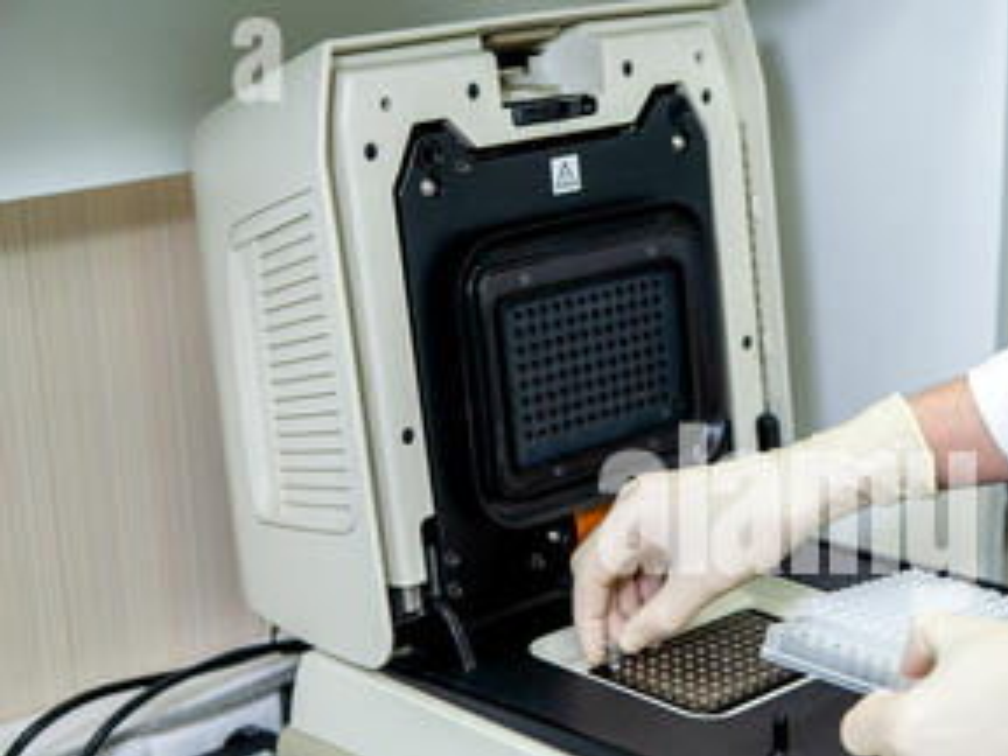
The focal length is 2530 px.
Between the surface at (x=981, y=215) and the surface at (x=425, y=110), which is further from where the shot was taken? Answer in a sentence.

The surface at (x=981, y=215) is further away.

The ventilation grille near (x=295, y=372): less than 0.8 metres from camera? Answer yes or no.

No.

Work out how far the surface at (x=470, y=498) is from the camera's viewpoint. Answer in metres. Tell me briefly.

About 1.49 metres.

Is distance camera to the surface at (x=257, y=309) smaller than 1 metre? Answer yes or no.

No.

Judging from the image, how far is the surface at (x=981, y=215) from the ventilation grille near (x=295, y=372) (metres)? Tell me briefly.

Close to 0.47 metres.

